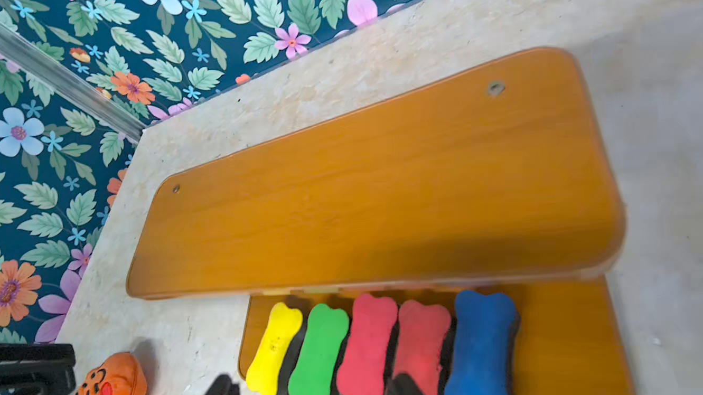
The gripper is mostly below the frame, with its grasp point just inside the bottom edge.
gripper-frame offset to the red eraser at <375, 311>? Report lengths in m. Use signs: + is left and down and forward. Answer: (-0.056, +0.112, +0.143)
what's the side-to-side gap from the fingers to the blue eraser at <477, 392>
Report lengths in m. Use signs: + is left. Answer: -0.104
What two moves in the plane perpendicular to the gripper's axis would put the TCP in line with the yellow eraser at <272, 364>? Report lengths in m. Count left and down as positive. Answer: (+0.025, +0.170)
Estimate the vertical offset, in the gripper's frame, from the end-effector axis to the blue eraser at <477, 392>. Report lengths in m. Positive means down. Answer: +0.108
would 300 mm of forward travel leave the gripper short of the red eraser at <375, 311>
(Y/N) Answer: N
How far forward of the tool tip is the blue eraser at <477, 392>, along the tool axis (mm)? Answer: 77
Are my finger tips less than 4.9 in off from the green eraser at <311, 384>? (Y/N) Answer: N
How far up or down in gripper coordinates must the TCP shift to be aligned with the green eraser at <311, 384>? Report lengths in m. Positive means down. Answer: +0.160
